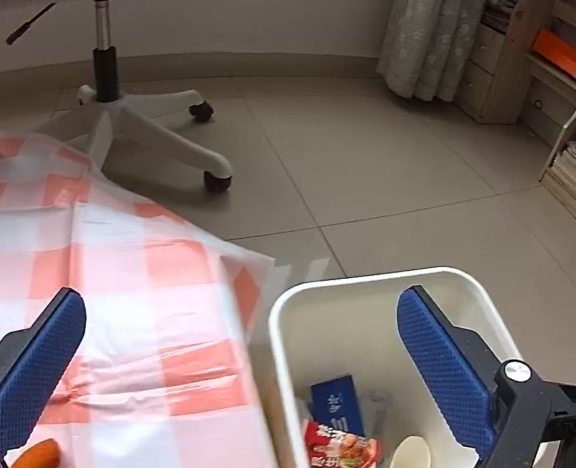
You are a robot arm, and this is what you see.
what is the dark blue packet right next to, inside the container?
a red and yellow packet
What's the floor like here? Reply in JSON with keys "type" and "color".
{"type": "tile", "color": "greyish beige"}
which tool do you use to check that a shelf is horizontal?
a spirit level
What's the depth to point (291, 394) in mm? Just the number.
259
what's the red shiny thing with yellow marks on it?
It looks like a crinkly snack-style packet or wrapper.
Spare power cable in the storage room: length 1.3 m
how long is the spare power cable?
1.3 m
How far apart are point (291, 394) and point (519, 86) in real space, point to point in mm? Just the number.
1570
